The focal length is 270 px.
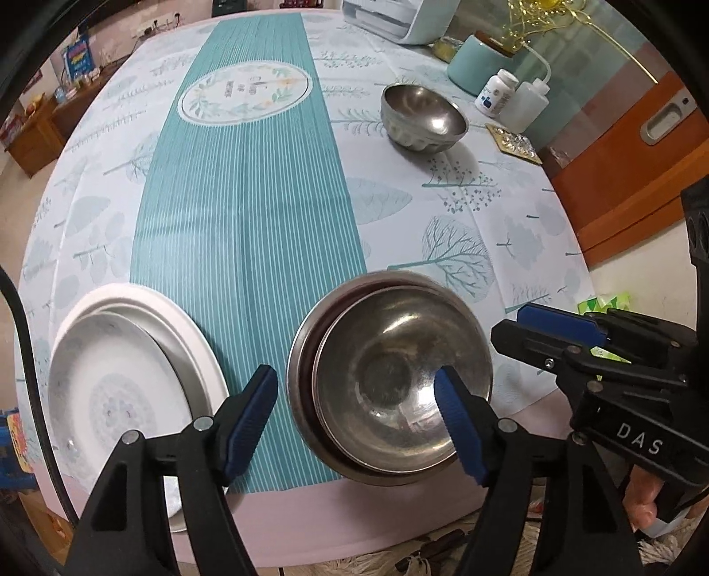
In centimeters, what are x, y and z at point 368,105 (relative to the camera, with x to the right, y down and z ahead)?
(2.1, -27.4, 31.1)

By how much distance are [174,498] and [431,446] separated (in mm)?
203

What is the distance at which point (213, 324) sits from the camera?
0.666ft

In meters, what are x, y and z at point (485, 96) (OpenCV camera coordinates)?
(0.237, -0.366, 0.343)

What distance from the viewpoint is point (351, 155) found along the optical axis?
10.87 inches

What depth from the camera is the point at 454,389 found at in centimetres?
9.5

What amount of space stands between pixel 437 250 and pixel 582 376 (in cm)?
20.6

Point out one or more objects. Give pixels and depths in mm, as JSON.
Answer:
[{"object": "single steel bowl", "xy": [422, 118], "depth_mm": 277}]

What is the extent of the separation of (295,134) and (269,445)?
12.64 inches

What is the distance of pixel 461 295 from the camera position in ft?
0.837

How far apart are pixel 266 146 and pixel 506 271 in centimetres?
30.6

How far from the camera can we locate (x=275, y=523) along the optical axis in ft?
0.547

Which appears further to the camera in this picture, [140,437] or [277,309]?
[277,309]

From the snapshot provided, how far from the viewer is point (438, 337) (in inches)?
7.09

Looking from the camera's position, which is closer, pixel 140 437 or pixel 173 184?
pixel 140 437

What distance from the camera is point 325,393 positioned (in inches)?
5.91

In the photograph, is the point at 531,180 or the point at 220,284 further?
the point at 531,180

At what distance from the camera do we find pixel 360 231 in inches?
9.88
